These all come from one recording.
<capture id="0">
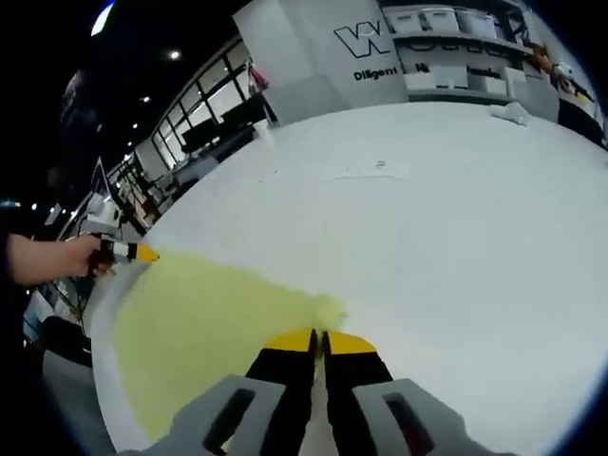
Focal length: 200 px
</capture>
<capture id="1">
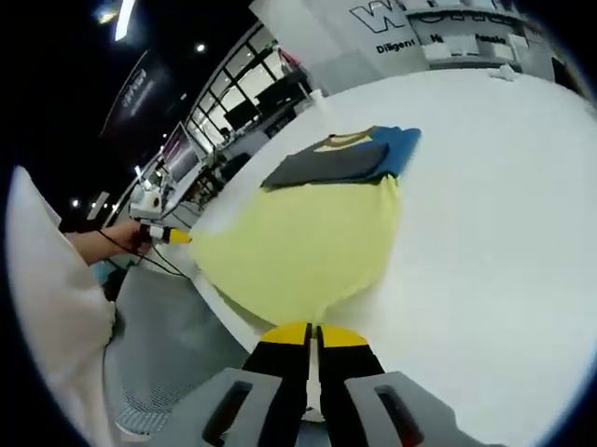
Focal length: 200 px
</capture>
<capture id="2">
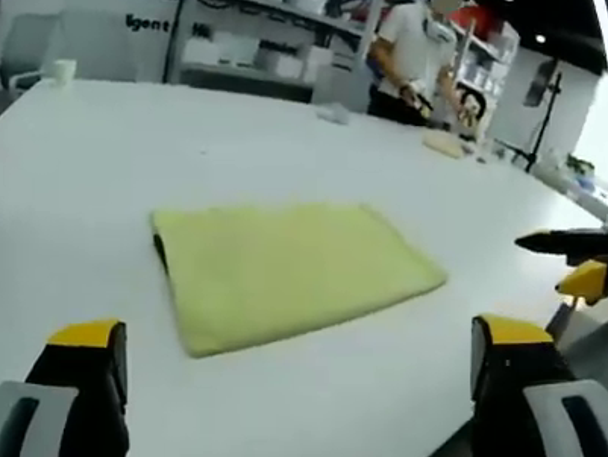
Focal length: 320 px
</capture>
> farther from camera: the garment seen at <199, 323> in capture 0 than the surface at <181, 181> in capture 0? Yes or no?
no
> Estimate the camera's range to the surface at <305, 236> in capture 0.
201 millimetres
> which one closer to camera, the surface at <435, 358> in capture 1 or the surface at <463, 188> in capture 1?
the surface at <435, 358> in capture 1
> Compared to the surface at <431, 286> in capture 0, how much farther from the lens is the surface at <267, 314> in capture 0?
26 millimetres
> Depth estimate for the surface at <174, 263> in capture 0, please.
264 millimetres
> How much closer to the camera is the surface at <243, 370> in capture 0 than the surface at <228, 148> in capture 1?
2446 millimetres
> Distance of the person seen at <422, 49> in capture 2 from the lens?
1443 millimetres
